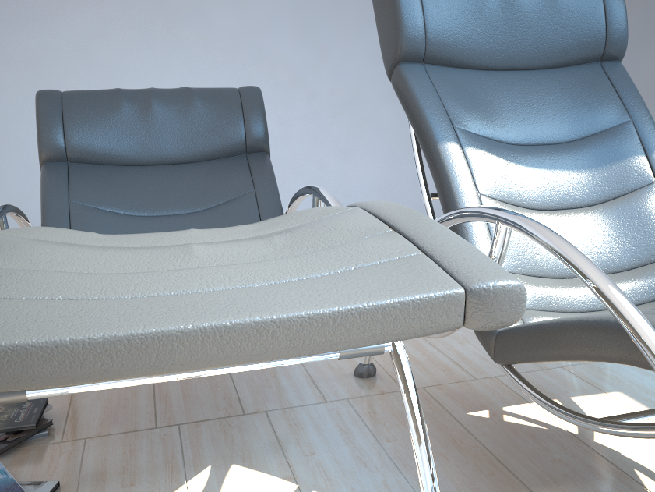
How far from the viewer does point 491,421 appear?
1.90 meters

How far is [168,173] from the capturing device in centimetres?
223

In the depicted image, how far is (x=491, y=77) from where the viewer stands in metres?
1.91

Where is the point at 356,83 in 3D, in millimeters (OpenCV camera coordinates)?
(179, -1002, 4283)

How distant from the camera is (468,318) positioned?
683 millimetres

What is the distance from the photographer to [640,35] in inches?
158

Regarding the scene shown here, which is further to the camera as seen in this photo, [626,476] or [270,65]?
[270,65]

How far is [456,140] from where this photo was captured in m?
1.72

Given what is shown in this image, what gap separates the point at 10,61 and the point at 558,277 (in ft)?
10.8

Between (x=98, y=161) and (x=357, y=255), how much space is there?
163cm

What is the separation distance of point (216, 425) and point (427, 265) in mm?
1370

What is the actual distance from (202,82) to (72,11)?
763mm

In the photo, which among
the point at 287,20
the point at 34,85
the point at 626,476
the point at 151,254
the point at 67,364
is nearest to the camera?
the point at 67,364

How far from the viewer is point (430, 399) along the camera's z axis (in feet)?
6.78

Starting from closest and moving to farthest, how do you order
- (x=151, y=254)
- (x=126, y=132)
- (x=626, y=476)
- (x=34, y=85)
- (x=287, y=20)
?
(x=151, y=254) < (x=626, y=476) < (x=126, y=132) < (x=34, y=85) < (x=287, y=20)

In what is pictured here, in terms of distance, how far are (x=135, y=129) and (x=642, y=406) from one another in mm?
1773

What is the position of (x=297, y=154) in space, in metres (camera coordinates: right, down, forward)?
(-0.19, -0.56, 4.27)

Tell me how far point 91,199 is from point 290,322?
158cm

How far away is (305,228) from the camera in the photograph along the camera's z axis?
0.97 m

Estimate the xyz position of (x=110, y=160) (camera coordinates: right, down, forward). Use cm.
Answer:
(-69, -27, 223)

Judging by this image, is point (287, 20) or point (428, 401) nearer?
point (428, 401)

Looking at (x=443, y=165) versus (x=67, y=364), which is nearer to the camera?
(x=67, y=364)

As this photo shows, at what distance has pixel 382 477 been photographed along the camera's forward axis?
1.64 m
